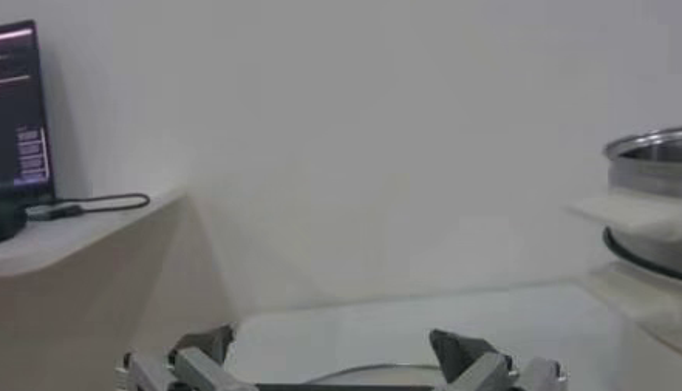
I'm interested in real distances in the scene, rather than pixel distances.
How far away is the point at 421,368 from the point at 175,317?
421mm

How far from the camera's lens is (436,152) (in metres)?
0.699

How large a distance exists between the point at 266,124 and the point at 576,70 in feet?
1.346

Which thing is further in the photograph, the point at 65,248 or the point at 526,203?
the point at 526,203

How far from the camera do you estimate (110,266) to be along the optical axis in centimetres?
77.2

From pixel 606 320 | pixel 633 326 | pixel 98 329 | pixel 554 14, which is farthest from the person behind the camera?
pixel 98 329

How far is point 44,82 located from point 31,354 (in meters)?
0.448

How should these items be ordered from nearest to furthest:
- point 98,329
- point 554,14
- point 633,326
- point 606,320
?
point 633,326 → point 606,320 → point 554,14 → point 98,329

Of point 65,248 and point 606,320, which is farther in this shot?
point 606,320

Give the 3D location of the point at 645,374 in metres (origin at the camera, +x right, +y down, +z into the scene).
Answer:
(0.234, 0.138, 0.396)

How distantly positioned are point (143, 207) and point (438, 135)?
0.390 metres

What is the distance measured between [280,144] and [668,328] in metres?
0.505

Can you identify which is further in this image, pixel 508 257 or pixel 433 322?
pixel 508 257

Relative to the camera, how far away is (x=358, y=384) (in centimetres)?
52.3

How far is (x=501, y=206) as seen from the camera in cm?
70.2

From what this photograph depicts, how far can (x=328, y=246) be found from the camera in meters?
0.734

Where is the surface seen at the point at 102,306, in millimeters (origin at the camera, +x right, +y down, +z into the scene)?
(-381, 177, 785)

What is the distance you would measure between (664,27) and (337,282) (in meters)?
0.530

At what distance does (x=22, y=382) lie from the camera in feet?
2.697

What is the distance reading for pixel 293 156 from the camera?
28.27 inches

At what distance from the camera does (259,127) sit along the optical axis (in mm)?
715

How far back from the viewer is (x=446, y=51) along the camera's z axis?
0.677 meters

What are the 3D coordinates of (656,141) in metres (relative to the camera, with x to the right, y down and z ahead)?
(0.276, -0.047, 0.460)
